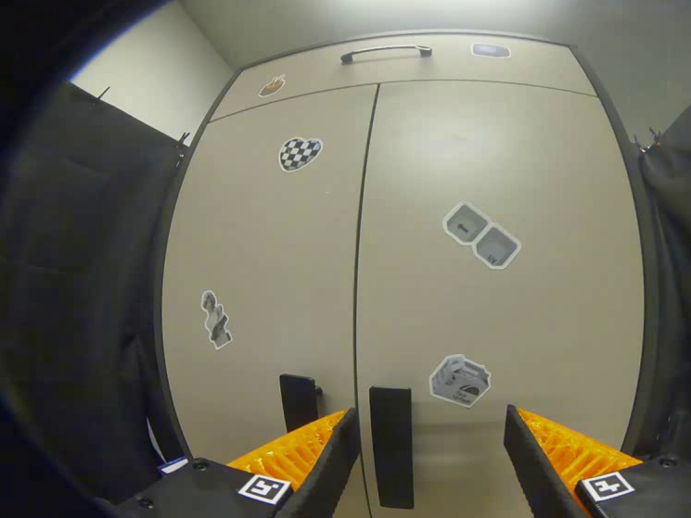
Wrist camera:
By my estimate, point (643, 350) is 13.3 centimetres from the camera.
By my estimate, point (611, 153) is 17.1 centimetres from the camera.
By my estimate, point (554, 158) is 19.1 centimetres from the camera.
By my estimate, point (358, 343) is 21.5 centimetres from the camera.
By my estimate, point (591, 121) is 18.3 centimetres from the camera.
By my estimate, point (532, 380) is 16.5 centimetres from the camera.
Point (650, 124) lies at roughly 46.5 centimetres from the camera.
distance from point (650, 124) to point (554, 158) is roughly 88.2 centimetres
